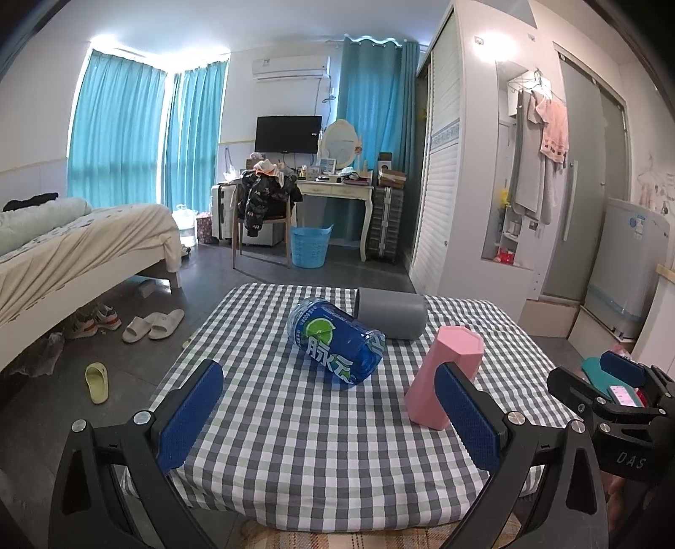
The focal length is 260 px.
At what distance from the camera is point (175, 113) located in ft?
8.333

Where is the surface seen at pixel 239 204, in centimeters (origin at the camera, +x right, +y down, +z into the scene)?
(-64.7, -62.2, 175.8)

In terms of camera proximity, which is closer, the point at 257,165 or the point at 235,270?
the point at 257,165

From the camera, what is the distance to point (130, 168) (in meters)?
2.261

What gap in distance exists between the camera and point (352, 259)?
8.024 ft

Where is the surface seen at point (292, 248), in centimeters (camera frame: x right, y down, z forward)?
(-29.8, -33.6, 212.5)

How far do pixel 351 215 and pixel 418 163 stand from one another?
0.907m

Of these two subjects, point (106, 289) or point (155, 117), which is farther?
point (155, 117)

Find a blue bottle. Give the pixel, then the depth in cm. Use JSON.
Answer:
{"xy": [336, 340], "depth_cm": 27.6}

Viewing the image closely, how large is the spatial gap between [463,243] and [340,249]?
161.8cm

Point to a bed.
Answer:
[63, 249]

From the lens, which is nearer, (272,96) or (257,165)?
(257,165)

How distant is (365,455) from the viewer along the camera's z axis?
19.9cm

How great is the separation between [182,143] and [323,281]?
2857mm

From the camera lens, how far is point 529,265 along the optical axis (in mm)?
1168

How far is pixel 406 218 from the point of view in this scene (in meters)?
2.397

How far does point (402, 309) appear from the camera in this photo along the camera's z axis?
350 millimetres

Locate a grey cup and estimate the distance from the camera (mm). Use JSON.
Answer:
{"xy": [390, 313], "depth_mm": 348}

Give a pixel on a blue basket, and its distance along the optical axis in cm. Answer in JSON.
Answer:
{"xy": [310, 247], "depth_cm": 207.6}

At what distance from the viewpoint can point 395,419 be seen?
0.240 m

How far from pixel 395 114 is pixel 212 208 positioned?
221.5cm

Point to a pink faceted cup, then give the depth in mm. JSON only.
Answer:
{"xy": [427, 383], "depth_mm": 223}
